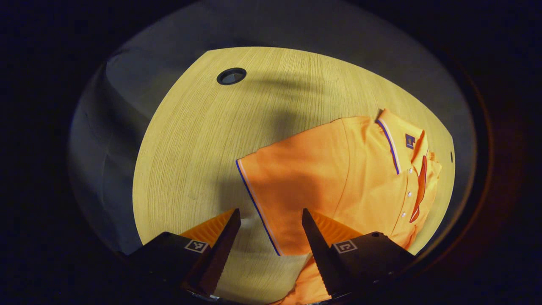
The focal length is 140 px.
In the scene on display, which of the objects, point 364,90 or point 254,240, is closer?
point 254,240

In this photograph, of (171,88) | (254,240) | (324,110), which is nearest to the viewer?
(254,240)

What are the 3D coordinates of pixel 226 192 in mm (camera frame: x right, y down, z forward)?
(-54, 51, 152)

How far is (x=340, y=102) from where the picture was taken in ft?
0.568

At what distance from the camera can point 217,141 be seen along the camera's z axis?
0.166 metres

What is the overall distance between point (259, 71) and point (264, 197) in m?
0.221

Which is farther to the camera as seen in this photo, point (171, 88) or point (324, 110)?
point (171, 88)

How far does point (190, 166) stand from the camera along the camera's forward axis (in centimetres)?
16.0

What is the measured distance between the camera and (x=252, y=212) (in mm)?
147

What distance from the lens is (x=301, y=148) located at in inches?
6.34

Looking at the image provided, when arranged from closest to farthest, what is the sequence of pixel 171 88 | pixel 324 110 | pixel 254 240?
pixel 254 240, pixel 324 110, pixel 171 88

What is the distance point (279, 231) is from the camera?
0.140 m

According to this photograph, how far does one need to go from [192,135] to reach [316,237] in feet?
0.660

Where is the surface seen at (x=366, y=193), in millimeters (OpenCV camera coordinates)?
(124, 56, 138)

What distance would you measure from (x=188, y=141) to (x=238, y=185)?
10.3 centimetres

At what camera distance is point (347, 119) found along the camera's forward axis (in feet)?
0.534

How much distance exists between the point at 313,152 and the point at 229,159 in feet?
0.340

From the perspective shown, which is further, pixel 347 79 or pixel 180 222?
pixel 347 79

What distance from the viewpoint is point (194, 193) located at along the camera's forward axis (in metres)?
0.152

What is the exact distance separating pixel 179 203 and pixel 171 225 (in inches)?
2.15

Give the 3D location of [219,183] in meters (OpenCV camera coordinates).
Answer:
(-0.062, 0.039, 0.155)

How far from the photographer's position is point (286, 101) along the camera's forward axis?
17.5cm

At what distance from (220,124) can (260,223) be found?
153 millimetres
